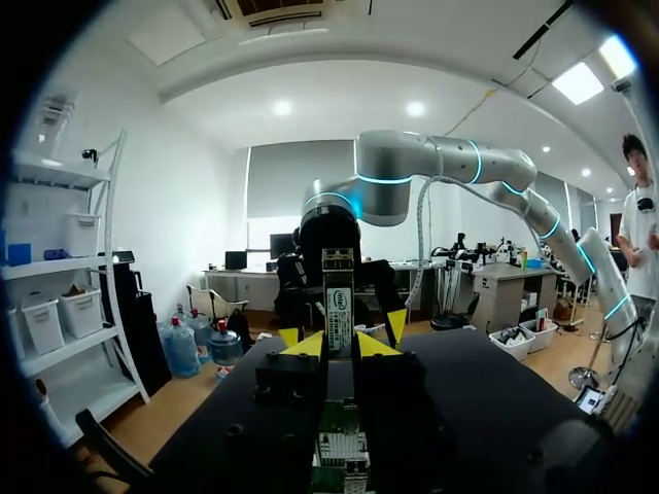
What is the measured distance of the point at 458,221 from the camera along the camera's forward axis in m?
2.81

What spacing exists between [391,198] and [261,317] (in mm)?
2974

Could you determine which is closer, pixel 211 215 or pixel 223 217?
pixel 211 215

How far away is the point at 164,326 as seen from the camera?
1262 millimetres

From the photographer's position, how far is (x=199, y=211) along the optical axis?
2302mm

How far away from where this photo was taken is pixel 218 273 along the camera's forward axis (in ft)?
7.63

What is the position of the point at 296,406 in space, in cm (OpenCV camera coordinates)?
(-1.5, 5.3, 6.0)

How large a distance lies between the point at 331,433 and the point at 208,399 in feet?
0.95

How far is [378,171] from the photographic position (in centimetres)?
33.1

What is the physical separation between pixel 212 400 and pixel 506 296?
2.12 meters

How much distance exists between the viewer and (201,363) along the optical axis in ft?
4.67

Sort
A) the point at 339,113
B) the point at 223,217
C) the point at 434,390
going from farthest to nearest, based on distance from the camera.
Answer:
1. the point at 223,217
2. the point at 339,113
3. the point at 434,390

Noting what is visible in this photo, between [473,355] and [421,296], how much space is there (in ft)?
8.57

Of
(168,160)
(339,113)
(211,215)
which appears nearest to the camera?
(168,160)

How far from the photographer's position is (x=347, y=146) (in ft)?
9.57

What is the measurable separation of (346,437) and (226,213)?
11.180 feet

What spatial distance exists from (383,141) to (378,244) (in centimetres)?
269.8

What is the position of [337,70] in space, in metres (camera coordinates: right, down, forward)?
(-0.021, -1.601, 1.418)

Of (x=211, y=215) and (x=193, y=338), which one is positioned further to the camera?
(x=211, y=215)

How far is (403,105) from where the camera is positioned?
6.379ft

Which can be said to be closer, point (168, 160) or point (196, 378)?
point (196, 378)

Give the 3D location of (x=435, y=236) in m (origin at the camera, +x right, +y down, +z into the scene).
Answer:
(1.355, -0.220, 2.871)

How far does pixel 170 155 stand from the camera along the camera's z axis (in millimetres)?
1624
